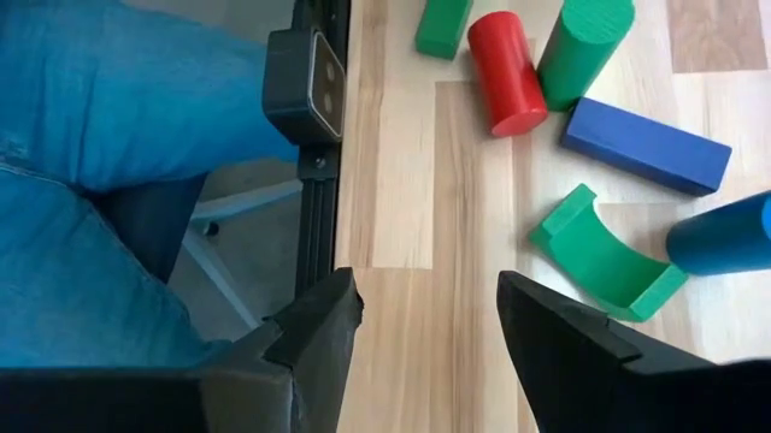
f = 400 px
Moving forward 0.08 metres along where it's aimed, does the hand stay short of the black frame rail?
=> Yes
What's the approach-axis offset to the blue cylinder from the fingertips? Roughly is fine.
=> About 0.05 metres
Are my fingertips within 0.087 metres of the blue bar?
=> No
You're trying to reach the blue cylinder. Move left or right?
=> Right
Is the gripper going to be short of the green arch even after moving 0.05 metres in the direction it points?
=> Yes
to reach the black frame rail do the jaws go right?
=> No
